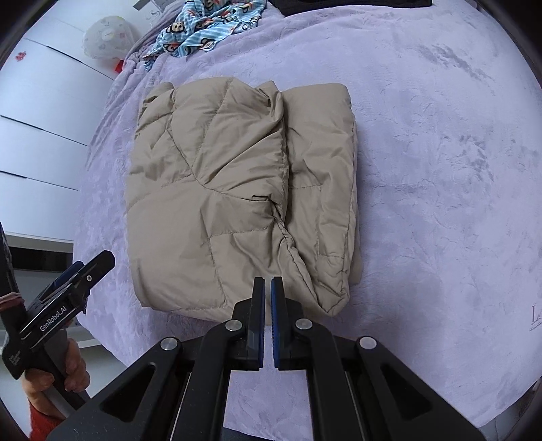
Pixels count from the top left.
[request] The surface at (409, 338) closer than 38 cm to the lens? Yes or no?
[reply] yes
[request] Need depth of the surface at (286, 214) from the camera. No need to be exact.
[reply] ~16 cm
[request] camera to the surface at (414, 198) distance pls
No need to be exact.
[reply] ~19 cm
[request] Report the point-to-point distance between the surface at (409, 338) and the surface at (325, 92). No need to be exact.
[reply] ~27 cm
